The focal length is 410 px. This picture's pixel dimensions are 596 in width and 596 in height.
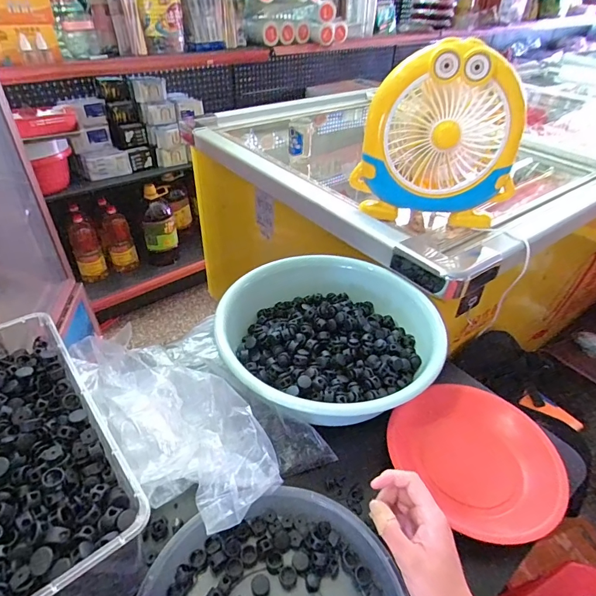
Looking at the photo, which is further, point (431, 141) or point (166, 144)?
point (166, 144)

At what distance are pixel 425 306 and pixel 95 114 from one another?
1644mm

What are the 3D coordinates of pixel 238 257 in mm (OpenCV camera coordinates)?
(-182, -126, 1257)

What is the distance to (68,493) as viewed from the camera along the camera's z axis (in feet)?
1.124

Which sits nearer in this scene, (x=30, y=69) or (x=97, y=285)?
(x=30, y=69)

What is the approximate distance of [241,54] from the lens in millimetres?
1704

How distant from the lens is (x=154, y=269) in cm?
196.2

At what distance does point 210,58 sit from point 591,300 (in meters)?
1.986

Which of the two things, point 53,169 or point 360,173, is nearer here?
point 360,173

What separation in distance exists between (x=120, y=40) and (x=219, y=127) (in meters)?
0.698

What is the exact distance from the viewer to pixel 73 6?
1435mm

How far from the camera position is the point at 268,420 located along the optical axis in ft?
1.663

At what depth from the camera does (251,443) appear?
42.5 centimetres

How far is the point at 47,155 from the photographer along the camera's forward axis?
1.465 m

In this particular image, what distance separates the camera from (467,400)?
55.0 cm

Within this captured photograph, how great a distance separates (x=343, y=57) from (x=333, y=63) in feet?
0.230

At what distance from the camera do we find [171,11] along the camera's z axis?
1.486 metres

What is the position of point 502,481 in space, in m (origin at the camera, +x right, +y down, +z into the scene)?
(0.240, 0.216, 0.486)

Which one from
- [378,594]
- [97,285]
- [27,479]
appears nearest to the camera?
[27,479]

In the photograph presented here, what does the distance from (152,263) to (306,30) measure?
51.03 inches

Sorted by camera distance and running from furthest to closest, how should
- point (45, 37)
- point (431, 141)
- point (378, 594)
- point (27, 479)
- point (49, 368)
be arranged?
point (45, 37), point (431, 141), point (49, 368), point (378, 594), point (27, 479)

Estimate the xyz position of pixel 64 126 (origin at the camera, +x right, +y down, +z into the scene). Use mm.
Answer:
(-832, -610, 1448)

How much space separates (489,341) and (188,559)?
68.0 cm
